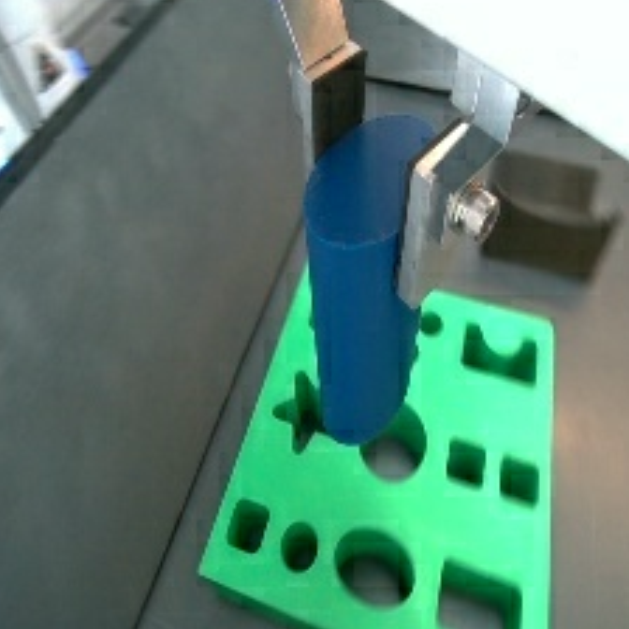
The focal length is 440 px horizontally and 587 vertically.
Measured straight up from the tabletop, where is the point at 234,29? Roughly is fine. Its height is 12 cm.
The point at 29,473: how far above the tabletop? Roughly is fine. It's 9 cm up.
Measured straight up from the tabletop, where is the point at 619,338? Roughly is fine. It's 0 cm up.
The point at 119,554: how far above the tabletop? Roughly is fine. It's 3 cm up.
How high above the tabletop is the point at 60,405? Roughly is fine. Its height is 9 cm.
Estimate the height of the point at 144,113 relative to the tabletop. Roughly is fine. It's 14 cm up.
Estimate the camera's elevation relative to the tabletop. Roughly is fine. The camera is at 36 cm.
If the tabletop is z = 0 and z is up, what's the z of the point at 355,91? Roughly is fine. Its height is 28 cm.
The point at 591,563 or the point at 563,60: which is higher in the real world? It's the point at 563,60.
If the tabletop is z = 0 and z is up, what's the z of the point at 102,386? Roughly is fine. It's 8 cm up.
